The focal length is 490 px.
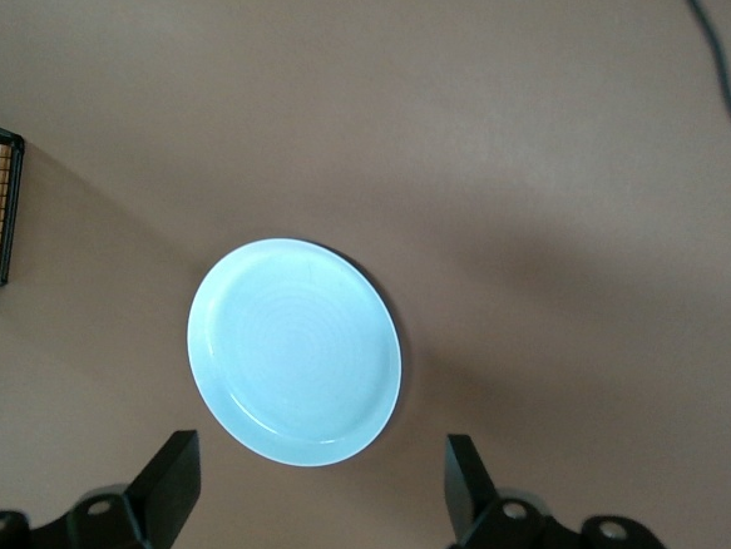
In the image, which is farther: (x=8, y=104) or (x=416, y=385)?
(x=8, y=104)

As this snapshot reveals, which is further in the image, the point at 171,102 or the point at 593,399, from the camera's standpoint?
the point at 171,102

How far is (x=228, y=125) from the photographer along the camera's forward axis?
38.1 centimetres

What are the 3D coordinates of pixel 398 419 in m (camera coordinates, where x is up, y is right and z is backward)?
(-0.112, 0.025, -0.377)

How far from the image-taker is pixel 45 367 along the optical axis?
0.494 metres

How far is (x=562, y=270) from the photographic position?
0.321 meters

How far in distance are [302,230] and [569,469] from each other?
26.0cm

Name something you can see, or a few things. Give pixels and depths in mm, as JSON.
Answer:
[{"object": "plate", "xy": [294, 351], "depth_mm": 392}]

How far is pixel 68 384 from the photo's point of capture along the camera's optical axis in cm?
48.6

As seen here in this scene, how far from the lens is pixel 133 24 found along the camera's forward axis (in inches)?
15.51

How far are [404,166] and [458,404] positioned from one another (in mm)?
178

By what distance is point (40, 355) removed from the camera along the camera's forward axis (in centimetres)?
49.2

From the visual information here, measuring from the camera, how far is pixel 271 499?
16.85 inches

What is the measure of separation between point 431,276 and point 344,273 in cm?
6.5

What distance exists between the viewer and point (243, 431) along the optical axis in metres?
0.411

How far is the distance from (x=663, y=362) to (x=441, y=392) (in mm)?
147

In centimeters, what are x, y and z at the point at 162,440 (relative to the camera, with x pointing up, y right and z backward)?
(-15.9, -19.4, -45.8)

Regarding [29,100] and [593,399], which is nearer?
[593,399]
